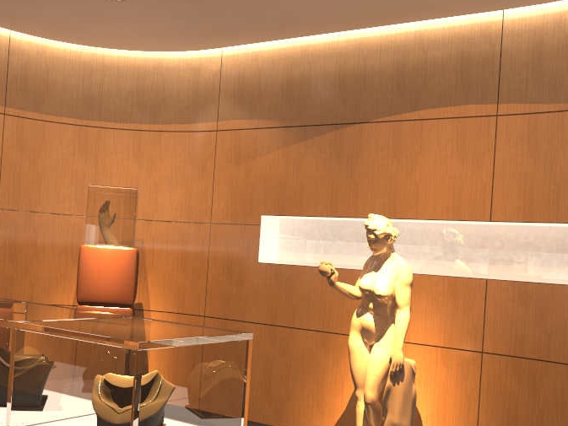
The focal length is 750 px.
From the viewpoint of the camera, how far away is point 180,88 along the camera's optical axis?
22.7ft

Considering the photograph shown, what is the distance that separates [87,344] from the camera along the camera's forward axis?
231 centimetres

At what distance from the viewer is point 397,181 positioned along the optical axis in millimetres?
5732

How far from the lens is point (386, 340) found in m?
5.03

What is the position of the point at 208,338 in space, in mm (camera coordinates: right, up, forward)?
(-251, -421, 2479)

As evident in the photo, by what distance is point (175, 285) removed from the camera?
22.2 feet

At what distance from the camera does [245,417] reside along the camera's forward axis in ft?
8.75

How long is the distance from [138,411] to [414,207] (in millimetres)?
3771

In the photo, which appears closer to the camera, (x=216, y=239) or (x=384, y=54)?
(x=384, y=54)

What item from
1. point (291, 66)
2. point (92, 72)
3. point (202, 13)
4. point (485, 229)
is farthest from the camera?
point (92, 72)

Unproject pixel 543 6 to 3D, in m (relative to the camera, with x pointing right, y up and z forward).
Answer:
(1.76, 1.40, 5.26)

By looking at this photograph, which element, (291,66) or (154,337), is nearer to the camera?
(154,337)

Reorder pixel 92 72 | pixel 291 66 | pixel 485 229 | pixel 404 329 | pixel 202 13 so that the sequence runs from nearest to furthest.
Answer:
pixel 404 329, pixel 485 229, pixel 202 13, pixel 291 66, pixel 92 72

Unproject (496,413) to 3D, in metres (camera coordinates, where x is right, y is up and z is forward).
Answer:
(1.46, -1.38, 5.18)

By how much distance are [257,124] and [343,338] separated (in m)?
1.98

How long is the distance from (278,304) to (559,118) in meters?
2.58

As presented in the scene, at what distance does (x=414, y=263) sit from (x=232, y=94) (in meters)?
2.27

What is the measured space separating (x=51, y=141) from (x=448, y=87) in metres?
3.52

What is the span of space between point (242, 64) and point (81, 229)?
210 cm

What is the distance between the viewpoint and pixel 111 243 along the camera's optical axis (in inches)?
240

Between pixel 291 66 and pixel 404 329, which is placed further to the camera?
pixel 291 66

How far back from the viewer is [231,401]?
2594 millimetres

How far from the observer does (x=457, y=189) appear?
547 centimetres
